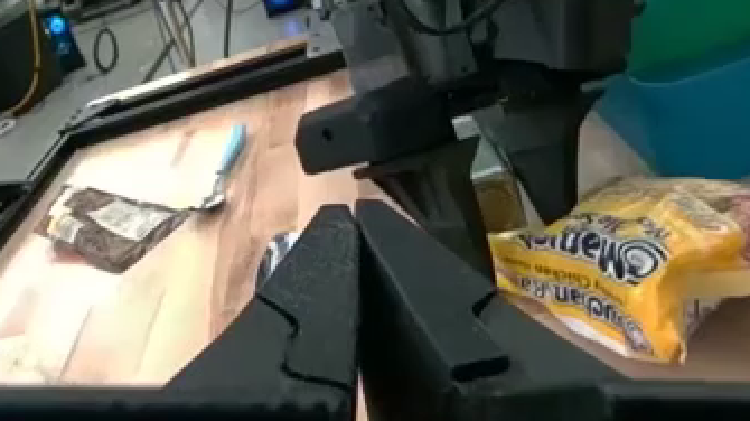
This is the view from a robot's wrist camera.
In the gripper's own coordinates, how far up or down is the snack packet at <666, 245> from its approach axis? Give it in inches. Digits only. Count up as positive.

-3.5

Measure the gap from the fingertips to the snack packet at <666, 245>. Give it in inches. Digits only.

8.7

